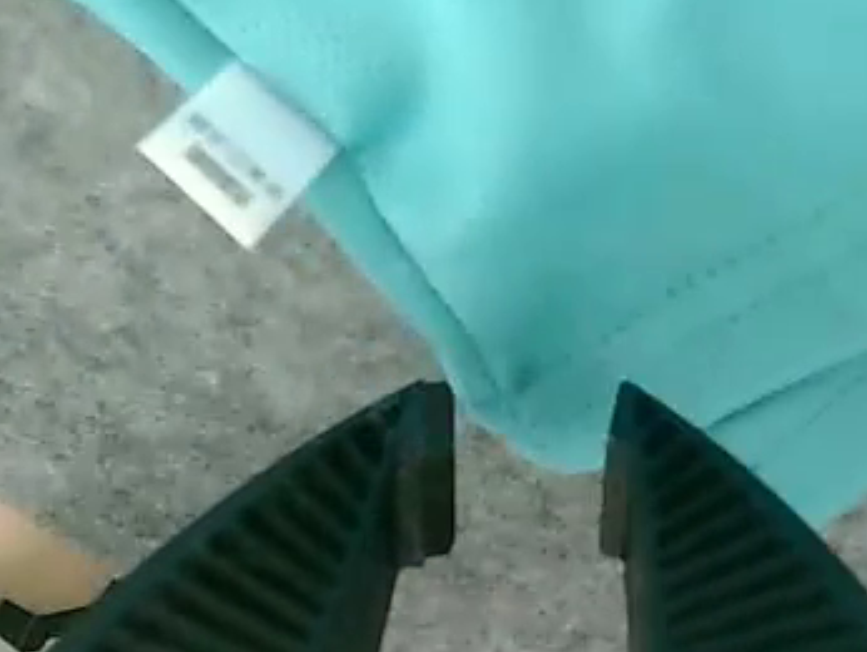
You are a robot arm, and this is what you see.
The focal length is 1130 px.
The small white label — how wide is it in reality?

1.7 cm

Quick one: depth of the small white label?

13.4 cm

